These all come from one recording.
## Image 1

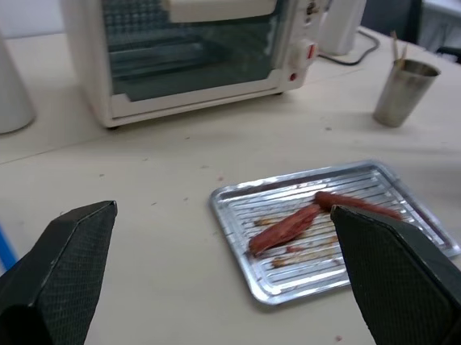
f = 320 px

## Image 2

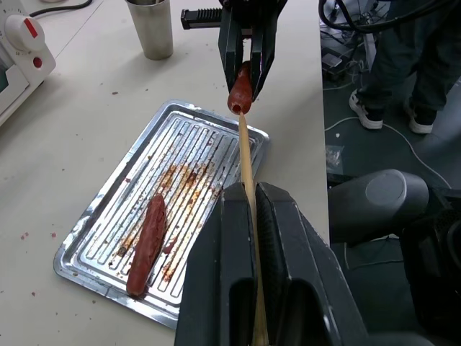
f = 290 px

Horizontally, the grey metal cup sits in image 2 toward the left.
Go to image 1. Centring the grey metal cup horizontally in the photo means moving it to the left.
